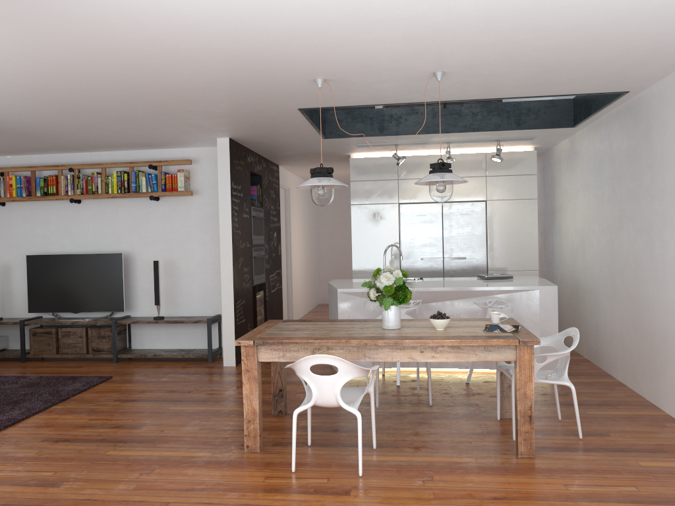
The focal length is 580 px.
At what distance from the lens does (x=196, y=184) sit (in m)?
6.99

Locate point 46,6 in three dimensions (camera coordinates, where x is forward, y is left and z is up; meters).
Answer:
(2.77, 1.38, 1.17)

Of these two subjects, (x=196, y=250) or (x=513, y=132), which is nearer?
(x=513, y=132)

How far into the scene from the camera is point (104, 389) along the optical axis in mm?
5557

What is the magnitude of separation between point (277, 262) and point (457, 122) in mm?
3459

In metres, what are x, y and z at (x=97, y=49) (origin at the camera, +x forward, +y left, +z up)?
(3.39, 1.39, 1.18)

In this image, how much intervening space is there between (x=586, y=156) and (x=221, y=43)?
4388mm

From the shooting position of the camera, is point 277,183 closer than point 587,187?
No

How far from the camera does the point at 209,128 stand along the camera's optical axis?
5.84m

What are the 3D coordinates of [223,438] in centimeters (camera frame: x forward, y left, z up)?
(407, 79, -129)

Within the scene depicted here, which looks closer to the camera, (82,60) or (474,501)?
(474,501)

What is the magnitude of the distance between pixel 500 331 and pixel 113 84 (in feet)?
10.4

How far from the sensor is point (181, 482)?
334 cm

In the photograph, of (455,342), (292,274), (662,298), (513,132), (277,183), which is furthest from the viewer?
(292,274)

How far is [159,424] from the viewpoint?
442cm

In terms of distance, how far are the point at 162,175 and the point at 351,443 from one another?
425cm

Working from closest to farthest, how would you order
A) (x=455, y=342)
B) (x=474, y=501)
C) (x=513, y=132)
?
(x=474, y=501)
(x=455, y=342)
(x=513, y=132)

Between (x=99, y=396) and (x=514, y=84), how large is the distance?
14.5 ft

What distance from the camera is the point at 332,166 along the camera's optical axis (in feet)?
29.8

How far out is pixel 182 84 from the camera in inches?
165

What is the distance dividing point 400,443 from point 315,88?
2621mm

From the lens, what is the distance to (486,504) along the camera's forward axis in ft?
9.76

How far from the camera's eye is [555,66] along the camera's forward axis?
13.1 ft
